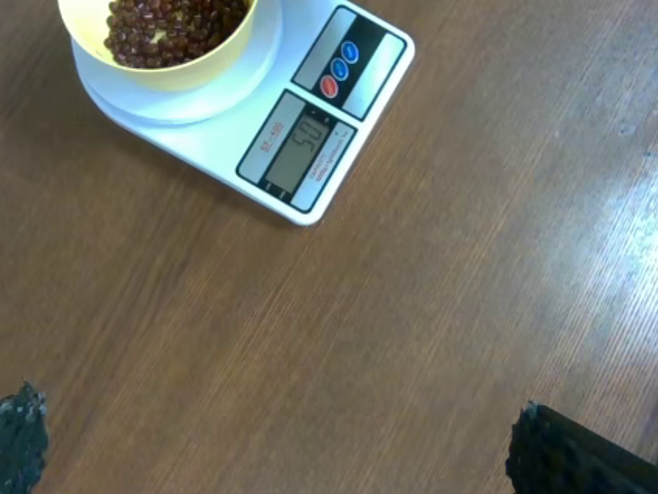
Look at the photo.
Relative to the end effector, the pale-yellow bowl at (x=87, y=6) falls on the left.
To line up on the pale-yellow bowl, the camera view shows the gripper should go up.
The distance from the fingertips to the white scale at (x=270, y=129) is 26.1 cm.
The pale-yellow bowl lies ahead of the gripper tips, along the gripper axis, by 27.1 cm.
